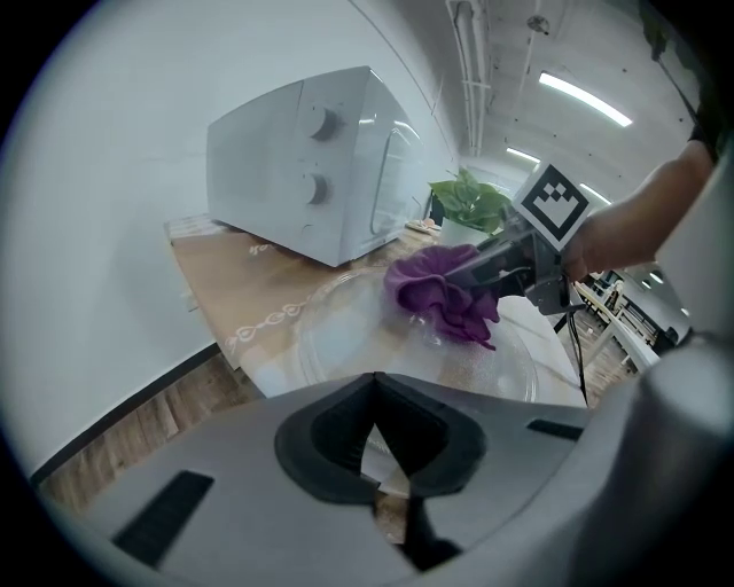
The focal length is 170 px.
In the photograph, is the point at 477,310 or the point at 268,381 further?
the point at 477,310

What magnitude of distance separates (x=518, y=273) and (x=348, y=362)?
0.204 metres

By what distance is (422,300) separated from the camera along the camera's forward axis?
187 mm

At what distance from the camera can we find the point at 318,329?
0.153 m

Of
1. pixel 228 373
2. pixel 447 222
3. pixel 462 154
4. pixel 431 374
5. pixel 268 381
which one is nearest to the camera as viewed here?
pixel 268 381

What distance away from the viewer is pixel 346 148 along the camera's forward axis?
0.151 metres

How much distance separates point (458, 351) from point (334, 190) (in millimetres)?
218

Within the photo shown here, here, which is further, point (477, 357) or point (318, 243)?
point (318, 243)

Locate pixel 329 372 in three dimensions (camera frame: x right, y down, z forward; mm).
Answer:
(-29, 61, 120)

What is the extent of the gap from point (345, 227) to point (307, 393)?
0.181m

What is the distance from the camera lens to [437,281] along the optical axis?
18.9 centimetres

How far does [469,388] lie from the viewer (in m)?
0.124

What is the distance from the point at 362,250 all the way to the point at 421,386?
0.745 feet

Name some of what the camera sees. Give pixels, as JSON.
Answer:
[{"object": "glass turntable plate", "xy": [344, 331]}]

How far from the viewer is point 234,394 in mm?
633

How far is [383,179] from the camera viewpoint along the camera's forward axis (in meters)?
0.230

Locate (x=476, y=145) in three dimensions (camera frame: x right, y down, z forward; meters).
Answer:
(2.865, -3.878, 3.331)

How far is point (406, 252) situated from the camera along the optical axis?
0.381 m
